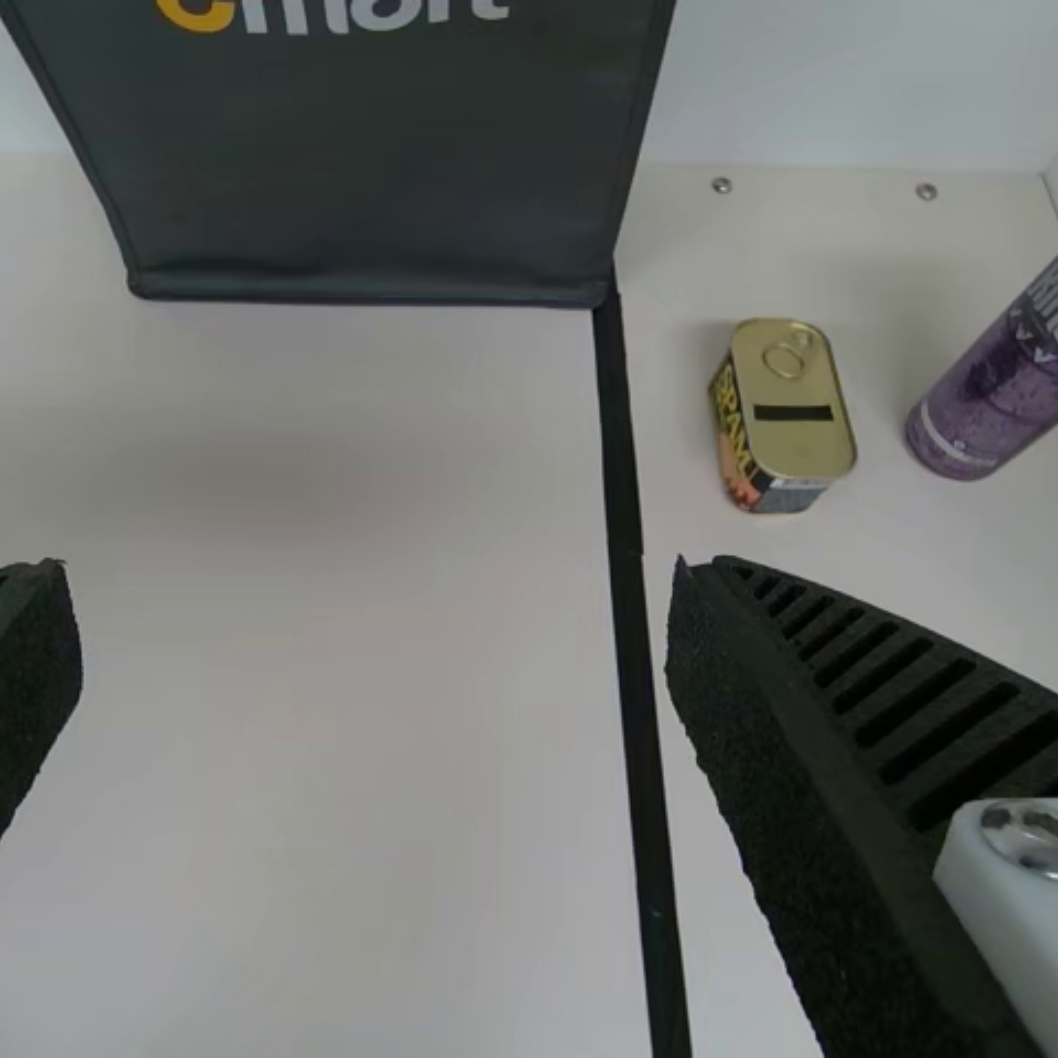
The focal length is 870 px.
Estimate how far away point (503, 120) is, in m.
0.423
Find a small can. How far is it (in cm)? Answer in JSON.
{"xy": [779, 406], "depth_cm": 46.2}
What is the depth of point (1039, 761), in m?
0.074
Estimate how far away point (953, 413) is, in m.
0.462
